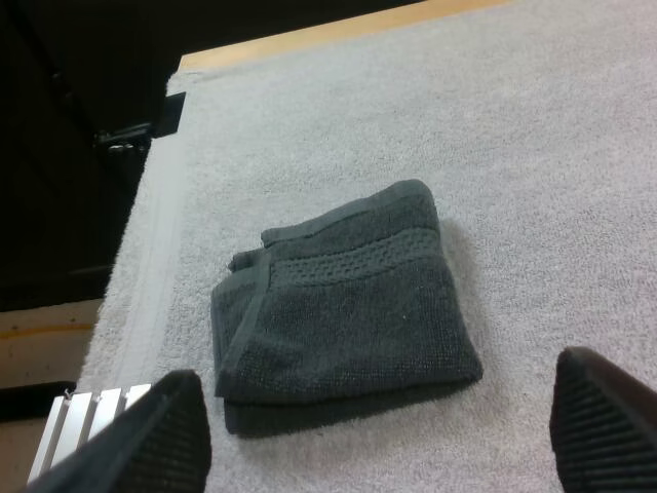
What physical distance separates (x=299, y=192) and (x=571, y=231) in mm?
162

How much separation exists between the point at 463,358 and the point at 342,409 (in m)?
0.06

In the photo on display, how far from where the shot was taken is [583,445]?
0.09 metres

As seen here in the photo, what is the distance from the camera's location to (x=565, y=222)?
0.31 meters

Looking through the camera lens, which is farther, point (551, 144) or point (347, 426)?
point (551, 144)

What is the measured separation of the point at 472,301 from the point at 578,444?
0.680 feet

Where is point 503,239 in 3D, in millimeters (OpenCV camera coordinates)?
(81, -9, 316)

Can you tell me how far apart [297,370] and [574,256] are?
0.14 metres

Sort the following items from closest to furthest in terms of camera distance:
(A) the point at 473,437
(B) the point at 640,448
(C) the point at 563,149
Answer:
(B) the point at 640,448
(A) the point at 473,437
(C) the point at 563,149

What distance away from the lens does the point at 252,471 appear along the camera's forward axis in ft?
0.86

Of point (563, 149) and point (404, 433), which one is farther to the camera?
point (563, 149)

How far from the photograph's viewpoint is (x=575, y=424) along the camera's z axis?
0.293ft

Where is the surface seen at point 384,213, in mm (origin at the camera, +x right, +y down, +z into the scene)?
(20, -21, 298)

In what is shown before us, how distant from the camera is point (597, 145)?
0.34 m

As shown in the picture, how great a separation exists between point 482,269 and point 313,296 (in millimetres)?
86

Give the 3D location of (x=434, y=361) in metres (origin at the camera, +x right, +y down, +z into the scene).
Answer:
(0.038, 0.042, 0.254)

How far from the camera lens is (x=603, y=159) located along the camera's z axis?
1.105 feet

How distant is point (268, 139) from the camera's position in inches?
17.33

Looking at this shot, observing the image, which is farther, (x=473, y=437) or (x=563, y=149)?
(x=563, y=149)

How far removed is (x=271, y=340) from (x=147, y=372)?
8.6 centimetres

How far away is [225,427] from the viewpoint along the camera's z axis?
281 mm

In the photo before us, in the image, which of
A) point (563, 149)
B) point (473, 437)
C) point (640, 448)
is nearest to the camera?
point (640, 448)

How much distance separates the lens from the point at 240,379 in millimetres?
266
